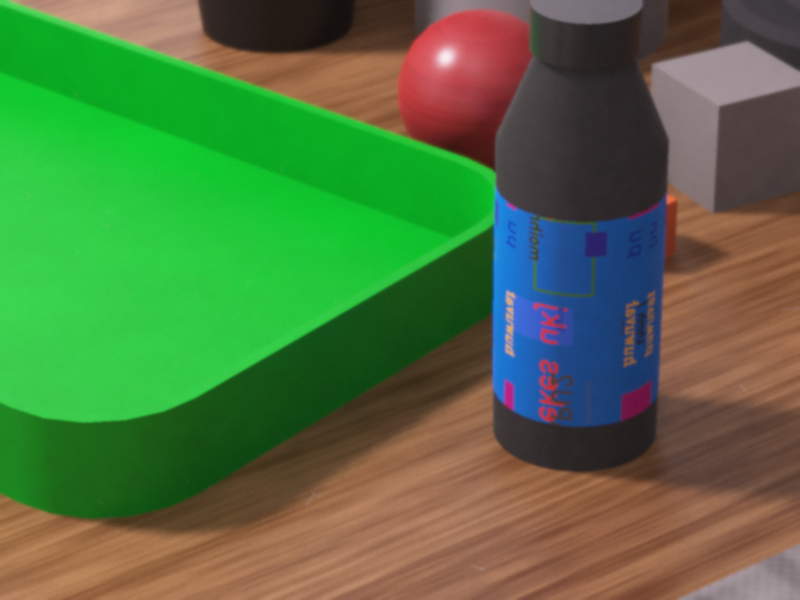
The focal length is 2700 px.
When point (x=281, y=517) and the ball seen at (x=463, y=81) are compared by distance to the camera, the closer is point (x=281, y=517).
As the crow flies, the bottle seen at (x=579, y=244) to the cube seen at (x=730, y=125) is 7 inches.
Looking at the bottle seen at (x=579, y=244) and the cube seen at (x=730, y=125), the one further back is the cube.
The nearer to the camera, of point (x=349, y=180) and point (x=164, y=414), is point (x=164, y=414).
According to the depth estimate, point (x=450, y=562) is 28 inches from the camera.
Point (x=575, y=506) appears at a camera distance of 29 inches.
